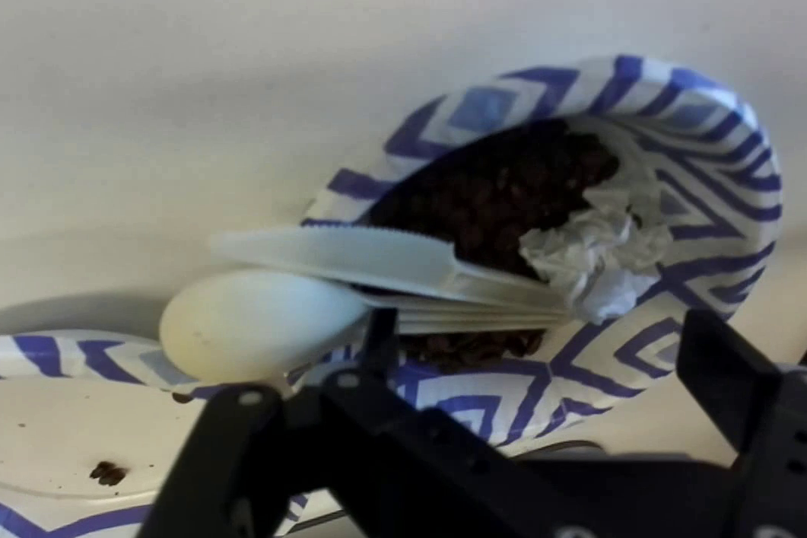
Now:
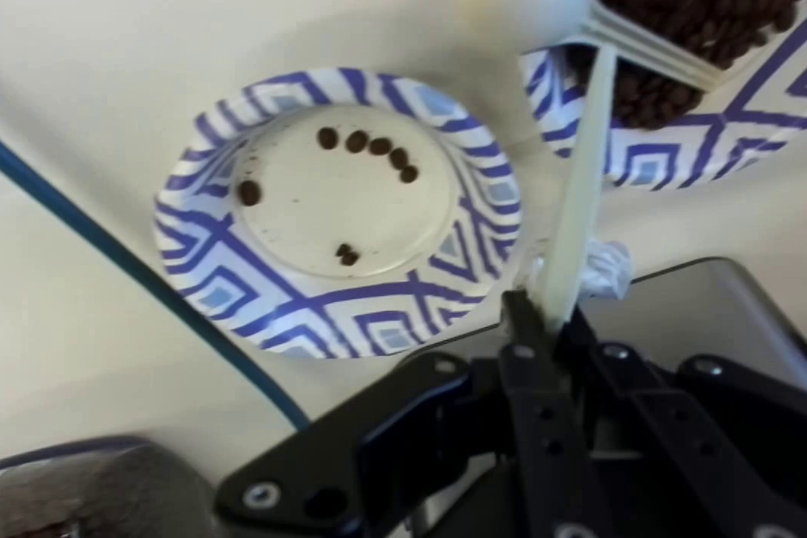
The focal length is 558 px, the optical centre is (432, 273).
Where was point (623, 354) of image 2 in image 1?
on the gripper
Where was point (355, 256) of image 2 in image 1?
[121, 473]
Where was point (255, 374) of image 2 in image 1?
out of view
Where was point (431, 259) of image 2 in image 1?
hidden
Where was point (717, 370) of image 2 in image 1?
on the gripper
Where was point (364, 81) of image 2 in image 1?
[58, 352]
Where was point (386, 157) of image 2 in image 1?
hidden
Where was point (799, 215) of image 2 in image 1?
[647, 421]
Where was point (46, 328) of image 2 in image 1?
out of view
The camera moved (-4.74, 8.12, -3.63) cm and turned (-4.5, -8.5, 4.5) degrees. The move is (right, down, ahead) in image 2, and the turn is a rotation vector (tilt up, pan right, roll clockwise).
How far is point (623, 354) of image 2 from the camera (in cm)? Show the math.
Same point in image 1: it moves with the camera, so can't triangulate
Depth by eye ~ 12.7 cm
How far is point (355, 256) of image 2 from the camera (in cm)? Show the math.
Same point in image 1: (121, 473)
Lens distortion: small
With the camera's turn undone = (121, 473) rotated by (4.5, 8.5, -4.5) degrees = (241, 432)
Disparity in y = 432 - 256 = 176 px
Pixels from centre = 432 - 273 = 159 px
Depth = (focal length * move down - pixels from centre * move ahead) / disparity = (558 * 8.12 - 159 * (-3.63)) / 176 = (4530.96 - (-577.17)) / 176 = 5108.13 / 176 = 29.0 cm
